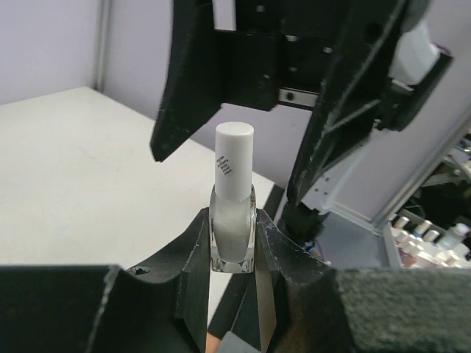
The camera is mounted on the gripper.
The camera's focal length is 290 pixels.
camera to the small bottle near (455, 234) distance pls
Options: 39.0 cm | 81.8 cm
81.8 cm
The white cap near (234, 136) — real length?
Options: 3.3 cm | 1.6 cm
3.3 cm
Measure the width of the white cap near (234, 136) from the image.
1.5 cm.
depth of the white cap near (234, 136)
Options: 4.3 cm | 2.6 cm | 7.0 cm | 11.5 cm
11.5 cm
